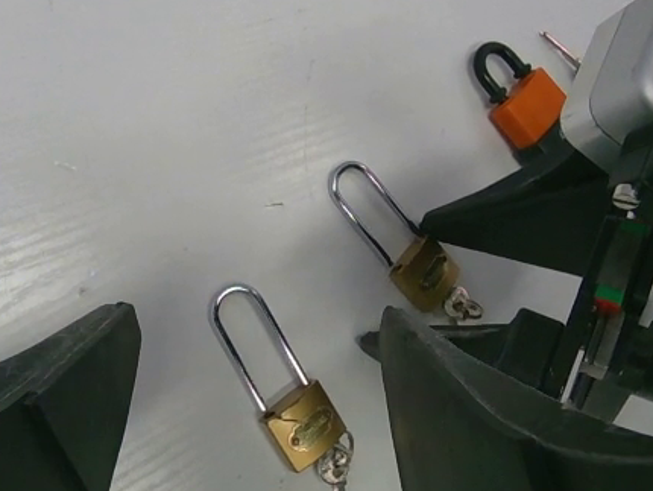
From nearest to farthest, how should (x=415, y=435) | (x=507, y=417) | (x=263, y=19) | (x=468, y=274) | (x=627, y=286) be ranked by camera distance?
(x=507, y=417)
(x=415, y=435)
(x=627, y=286)
(x=263, y=19)
(x=468, y=274)

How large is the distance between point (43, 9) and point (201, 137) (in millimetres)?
79

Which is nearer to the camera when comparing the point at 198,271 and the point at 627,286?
the point at 627,286

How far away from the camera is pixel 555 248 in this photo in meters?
0.257

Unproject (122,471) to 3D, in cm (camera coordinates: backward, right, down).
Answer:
(-21.7, -7.7, 8.5)

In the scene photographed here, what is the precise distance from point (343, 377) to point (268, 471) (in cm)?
5.3

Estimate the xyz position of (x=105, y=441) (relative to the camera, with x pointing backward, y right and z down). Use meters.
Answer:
(-0.120, -0.046, 0.041)

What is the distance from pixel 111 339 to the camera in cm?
12.3

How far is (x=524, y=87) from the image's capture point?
0.331 metres

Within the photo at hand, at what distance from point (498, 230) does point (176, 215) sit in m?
0.137

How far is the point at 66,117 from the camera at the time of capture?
8.85 inches

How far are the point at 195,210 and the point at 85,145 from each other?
5.1cm

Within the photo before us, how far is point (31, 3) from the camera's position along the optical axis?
0.224m

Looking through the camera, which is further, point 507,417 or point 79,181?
point 79,181

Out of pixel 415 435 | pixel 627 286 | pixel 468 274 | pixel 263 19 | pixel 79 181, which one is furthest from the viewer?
pixel 468 274

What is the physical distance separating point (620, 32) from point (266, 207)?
15.6 cm

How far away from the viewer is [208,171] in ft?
0.825

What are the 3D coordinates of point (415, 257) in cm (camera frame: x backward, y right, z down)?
(-28.6, 4.2, 0.6)

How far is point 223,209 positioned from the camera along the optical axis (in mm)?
253

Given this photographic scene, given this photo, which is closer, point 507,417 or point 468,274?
point 507,417

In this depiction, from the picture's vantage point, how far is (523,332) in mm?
169

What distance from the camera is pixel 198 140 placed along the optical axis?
251 millimetres

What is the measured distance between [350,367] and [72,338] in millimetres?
176
